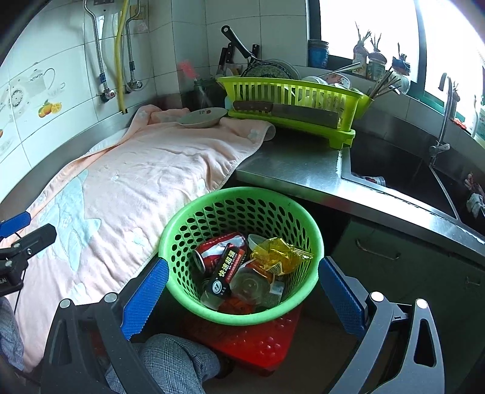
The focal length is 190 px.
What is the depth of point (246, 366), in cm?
34.4
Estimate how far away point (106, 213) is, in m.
0.294
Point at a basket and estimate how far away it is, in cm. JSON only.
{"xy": [263, 212], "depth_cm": 40.3}
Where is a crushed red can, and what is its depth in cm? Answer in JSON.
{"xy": [206, 256], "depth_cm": 34.7}
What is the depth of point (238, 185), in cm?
41.0
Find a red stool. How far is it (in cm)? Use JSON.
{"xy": [258, 348], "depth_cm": 35.0}
